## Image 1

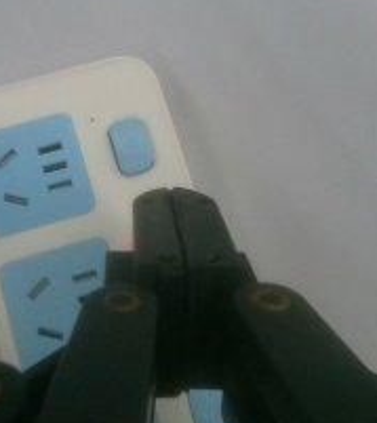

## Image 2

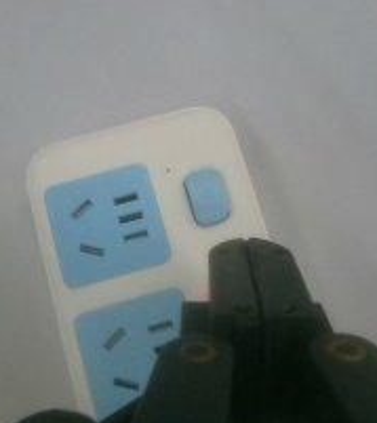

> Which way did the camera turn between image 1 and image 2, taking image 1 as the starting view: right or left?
Left
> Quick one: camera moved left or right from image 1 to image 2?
Left
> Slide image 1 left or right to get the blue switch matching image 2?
Right
